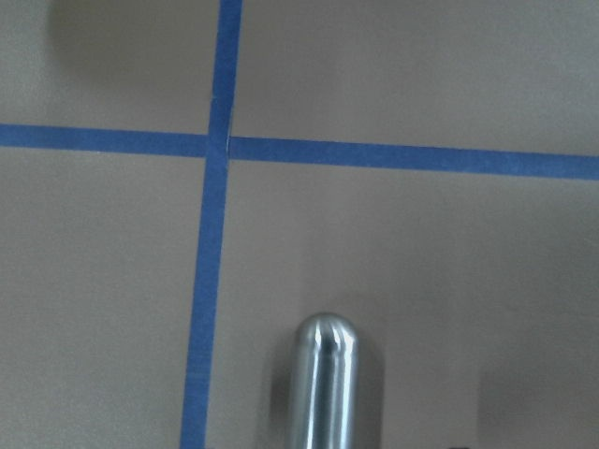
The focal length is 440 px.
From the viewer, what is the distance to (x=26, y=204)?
183mm

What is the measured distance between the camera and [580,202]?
172 millimetres

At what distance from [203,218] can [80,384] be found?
8.3cm

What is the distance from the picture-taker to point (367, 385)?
0.168 m

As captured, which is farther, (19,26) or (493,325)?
(19,26)

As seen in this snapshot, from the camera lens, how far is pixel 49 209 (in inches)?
7.16

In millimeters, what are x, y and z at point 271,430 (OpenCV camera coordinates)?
(-11, 79, 169)

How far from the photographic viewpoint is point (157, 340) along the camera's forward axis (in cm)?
17.4

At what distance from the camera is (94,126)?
18.4 centimetres

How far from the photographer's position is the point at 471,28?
181 millimetres

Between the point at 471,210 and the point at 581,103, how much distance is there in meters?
0.063

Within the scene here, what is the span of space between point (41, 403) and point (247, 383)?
0.275 feet

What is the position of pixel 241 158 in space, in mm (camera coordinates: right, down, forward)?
(-24, -28, 180)

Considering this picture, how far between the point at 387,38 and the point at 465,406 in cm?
15.1

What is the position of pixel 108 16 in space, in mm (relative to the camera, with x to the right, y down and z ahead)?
(-84, -92, 189)

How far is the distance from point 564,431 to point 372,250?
99mm

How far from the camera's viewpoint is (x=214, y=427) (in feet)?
0.558

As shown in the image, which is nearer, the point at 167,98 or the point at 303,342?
the point at 303,342

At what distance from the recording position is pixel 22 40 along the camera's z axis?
19.0cm

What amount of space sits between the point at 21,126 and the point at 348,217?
14.5cm

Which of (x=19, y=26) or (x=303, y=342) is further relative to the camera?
(x=19, y=26)
